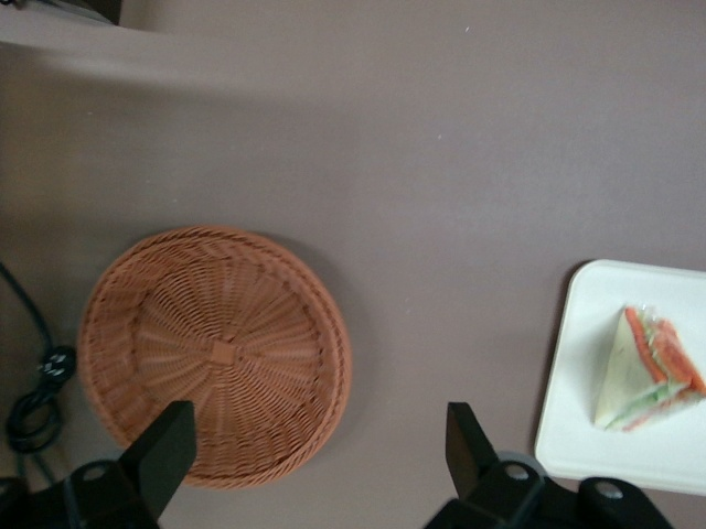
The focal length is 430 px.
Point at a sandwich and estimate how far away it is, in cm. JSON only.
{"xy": [653, 380], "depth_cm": 41.6}
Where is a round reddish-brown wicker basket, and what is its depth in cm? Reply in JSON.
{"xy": [206, 316], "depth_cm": 47.9}
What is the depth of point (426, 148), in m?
0.464
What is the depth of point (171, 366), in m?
0.494
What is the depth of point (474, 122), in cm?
45.9
